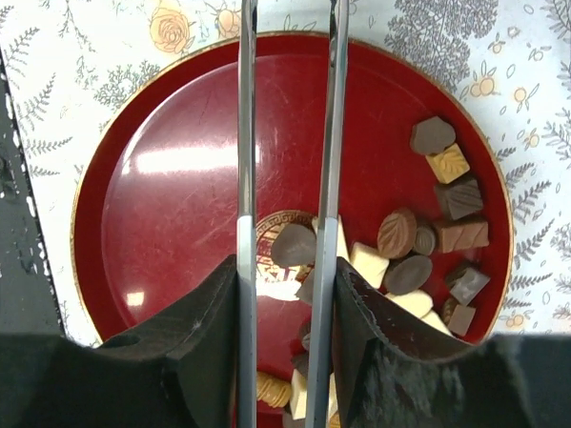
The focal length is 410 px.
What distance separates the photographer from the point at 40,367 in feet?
0.11

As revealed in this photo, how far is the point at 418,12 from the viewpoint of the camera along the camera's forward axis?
264mm

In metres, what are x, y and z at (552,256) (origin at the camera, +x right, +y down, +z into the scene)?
(0.201, 0.032, 0.306)

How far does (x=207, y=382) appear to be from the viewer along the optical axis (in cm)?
8.5

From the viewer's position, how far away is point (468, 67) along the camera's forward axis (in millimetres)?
272

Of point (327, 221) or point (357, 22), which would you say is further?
point (357, 22)

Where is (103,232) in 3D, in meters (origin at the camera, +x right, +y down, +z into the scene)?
(-0.133, 0.013, 0.301)

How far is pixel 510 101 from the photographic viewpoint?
0.28m

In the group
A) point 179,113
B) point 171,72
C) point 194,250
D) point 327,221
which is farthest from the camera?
point 194,250

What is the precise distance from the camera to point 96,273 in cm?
30.1

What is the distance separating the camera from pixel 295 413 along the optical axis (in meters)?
0.31

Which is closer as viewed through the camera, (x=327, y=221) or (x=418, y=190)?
(x=327, y=221)

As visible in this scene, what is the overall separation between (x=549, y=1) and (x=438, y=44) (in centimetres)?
7.5

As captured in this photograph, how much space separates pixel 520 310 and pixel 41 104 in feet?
1.26

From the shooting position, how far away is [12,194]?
299mm

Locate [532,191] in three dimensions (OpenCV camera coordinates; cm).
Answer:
(17.8, -1.7, 29.3)

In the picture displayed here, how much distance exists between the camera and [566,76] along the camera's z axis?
0.27 m

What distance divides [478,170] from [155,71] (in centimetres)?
22.6

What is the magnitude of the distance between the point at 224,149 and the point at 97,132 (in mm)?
90

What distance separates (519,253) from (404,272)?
95 mm

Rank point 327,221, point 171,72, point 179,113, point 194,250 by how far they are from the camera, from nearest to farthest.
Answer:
point 327,221 < point 171,72 < point 179,113 < point 194,250

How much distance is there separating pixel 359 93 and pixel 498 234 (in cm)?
13.5
